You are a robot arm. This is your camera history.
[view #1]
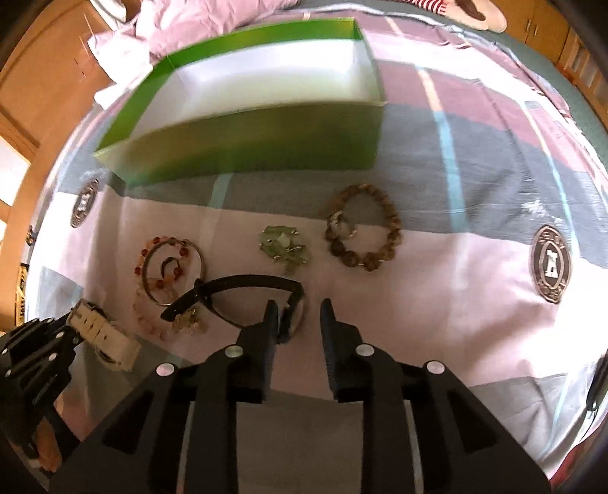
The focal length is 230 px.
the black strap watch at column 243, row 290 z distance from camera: 6.7 inches.
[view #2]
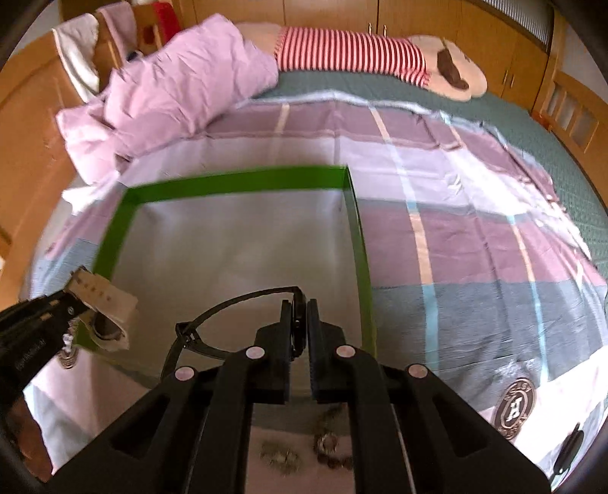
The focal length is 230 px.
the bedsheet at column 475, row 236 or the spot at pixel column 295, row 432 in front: The spot at pixel column 295, row 432.
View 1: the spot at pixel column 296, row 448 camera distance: 4.9 inches.
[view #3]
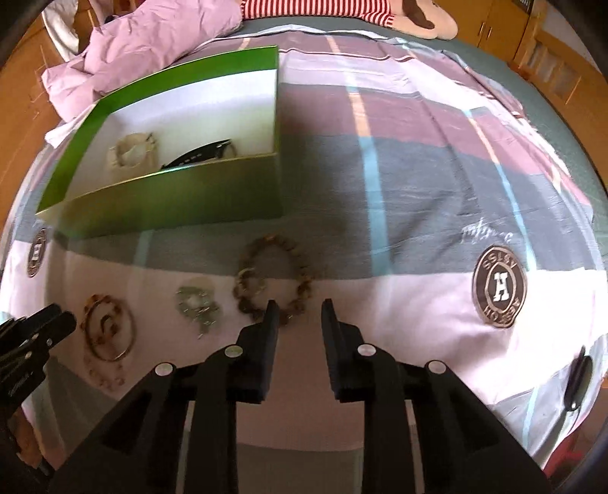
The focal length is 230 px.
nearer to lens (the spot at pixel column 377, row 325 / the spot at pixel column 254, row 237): The spot at pixel column 377, row 325.
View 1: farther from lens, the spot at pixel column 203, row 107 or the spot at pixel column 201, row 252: The spot at pixel column 203, row 107.
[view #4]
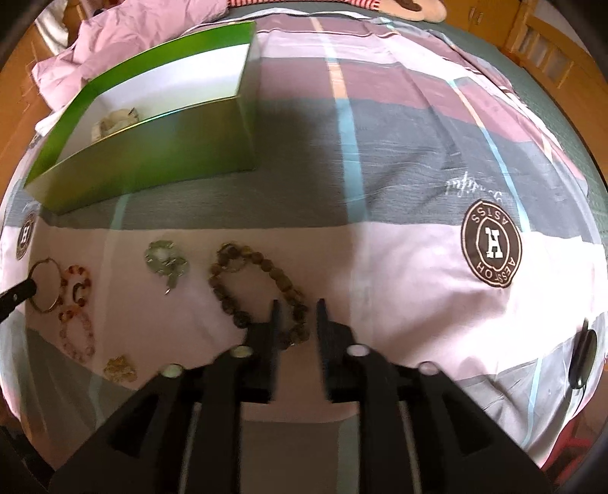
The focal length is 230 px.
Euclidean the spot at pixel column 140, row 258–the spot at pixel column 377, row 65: 15.0 inches.
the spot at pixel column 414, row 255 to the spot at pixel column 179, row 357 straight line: 7.1 inches.
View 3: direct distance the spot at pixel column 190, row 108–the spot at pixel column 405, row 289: 13.3 inches.
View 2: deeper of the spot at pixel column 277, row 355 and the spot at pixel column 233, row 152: The spot at pixel column 233, row 152.
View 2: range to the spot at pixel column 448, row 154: 13.7 inches.
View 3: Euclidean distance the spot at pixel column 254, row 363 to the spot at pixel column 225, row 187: 4.6 inches.
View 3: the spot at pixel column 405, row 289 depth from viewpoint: 6.6 inches.
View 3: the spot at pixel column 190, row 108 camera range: 10.2 inches.
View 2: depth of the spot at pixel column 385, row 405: 1.9 inches.
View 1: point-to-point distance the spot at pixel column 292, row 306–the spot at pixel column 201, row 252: 3.5 inches.
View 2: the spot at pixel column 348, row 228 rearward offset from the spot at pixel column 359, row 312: 1.7 inches.
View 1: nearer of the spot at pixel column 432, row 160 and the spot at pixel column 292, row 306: The spot at pixel column 292, row 306.
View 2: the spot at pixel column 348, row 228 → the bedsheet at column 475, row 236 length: 7.7 inches.
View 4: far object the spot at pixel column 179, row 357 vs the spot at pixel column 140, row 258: The spot at pixel column 140, row 258.
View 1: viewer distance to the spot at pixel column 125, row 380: 6.0 inches.
